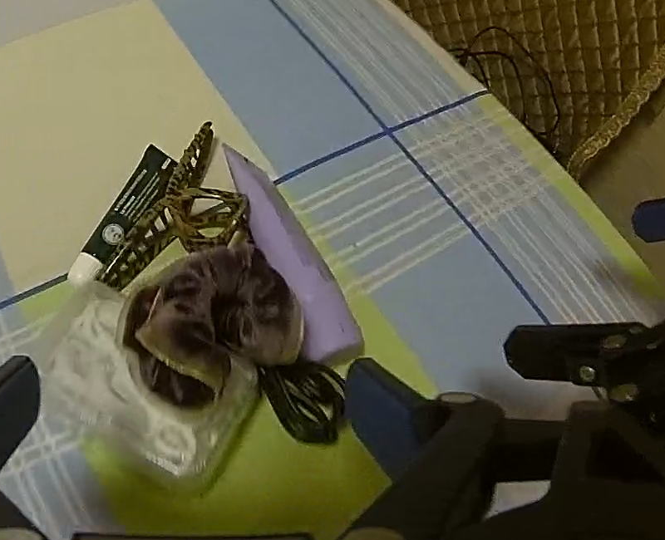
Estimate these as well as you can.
Q1. how far the point at 622,447 from the point at 286,233
In inches, please.
A1. 7.9 inches

Q2. Is the point at 527,262 nearer the camera than the point at 286,233 is? Answer yes or no.
A2. No

Q3. Which sits further from the lens, the point at 622,447 or the point at 96,507?
A3. The point at 96,507

Q4. How long would a straight line from the point at 96,507 to the point at 256,370 be? In inches, please.
A4. 3.4 inches

